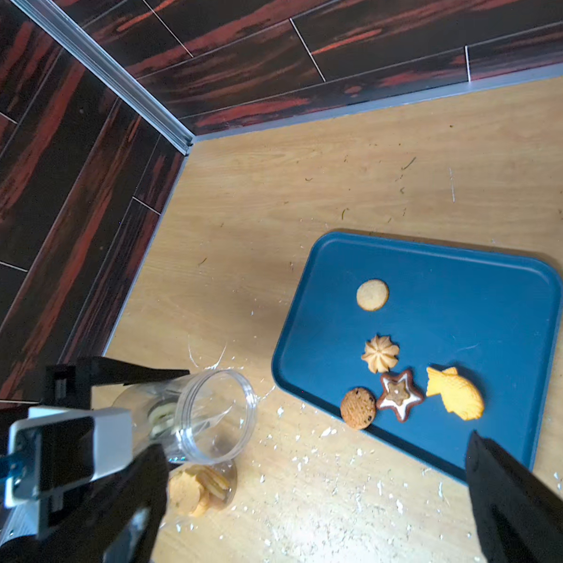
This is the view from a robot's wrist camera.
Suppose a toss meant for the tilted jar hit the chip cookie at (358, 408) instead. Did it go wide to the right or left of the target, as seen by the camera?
Right
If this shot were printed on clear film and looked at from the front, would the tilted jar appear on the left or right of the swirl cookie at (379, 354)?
Left
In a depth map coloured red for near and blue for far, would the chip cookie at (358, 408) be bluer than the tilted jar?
Yes
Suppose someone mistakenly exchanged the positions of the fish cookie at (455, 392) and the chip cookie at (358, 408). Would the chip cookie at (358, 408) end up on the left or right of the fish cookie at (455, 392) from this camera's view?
Right
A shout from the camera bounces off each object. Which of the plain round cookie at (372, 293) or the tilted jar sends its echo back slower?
The plain round cookie
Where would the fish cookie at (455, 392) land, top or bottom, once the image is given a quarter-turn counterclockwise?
Top
